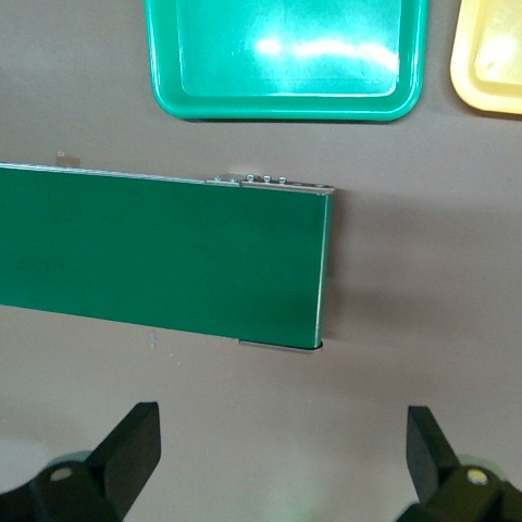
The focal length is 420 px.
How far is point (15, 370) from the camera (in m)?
0.573
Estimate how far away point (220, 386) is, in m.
0.526
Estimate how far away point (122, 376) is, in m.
0.546
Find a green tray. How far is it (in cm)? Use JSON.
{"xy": [228, 59], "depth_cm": 40.5}
